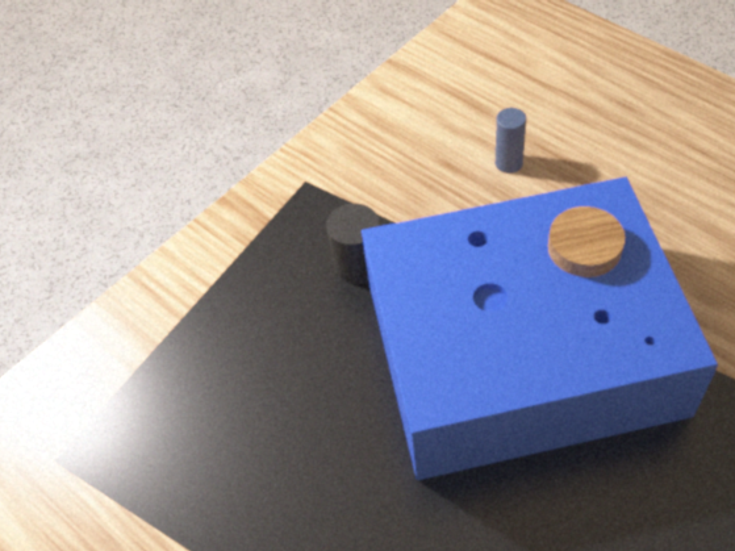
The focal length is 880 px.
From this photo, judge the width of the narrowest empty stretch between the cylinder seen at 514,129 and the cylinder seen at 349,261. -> 4.0 inches.
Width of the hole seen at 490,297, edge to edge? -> 0.7 inches.
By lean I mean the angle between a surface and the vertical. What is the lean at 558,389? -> 90 deg.
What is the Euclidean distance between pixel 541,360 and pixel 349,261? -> 5.6 inches.
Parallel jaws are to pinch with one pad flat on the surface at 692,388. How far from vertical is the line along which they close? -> 90 deg.
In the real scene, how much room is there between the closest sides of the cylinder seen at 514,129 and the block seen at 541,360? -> 2.7 inches.
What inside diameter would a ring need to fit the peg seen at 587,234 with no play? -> 1.6 inches.
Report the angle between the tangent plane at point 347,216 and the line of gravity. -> 90 deg.
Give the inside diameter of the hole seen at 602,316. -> 0.4 inches.
